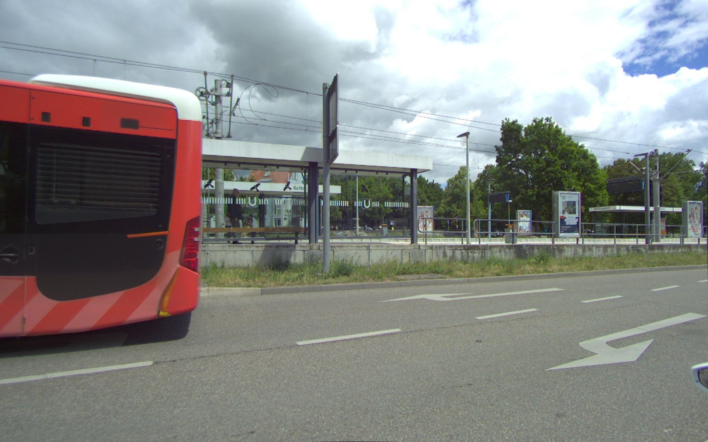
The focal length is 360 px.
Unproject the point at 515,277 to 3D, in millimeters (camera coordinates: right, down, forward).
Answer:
(4371, 1429, 9986)

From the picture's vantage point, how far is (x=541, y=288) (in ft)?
27.9

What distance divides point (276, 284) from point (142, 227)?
386 cm

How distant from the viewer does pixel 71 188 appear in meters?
3.87

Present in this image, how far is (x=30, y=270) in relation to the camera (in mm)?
3743

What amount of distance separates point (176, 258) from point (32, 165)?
5.38ft

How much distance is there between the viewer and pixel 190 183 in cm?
439

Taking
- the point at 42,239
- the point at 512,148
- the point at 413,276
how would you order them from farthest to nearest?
1. the point at 512,148
2. the point at 413,276
3. the point at 42,239

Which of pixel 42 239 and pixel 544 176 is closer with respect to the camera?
pixel 42 239

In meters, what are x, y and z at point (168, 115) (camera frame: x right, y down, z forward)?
(-2.22, -1.22, 4.27)

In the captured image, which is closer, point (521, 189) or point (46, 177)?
point (46, 177)

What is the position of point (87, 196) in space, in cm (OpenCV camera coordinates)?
(-300, -29, 404)

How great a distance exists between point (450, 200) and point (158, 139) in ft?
242

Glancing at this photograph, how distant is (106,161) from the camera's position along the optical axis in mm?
4118

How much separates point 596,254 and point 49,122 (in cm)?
1696

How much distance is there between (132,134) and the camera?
13.4 feet

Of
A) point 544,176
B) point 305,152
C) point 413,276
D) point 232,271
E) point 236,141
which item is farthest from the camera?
point 544,176

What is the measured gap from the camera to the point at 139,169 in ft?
13.9

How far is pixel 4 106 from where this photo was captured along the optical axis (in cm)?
367

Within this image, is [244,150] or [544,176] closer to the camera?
[244,150]

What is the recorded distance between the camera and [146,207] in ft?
13.8

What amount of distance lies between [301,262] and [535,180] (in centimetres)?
3596

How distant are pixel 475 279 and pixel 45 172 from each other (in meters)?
8.78
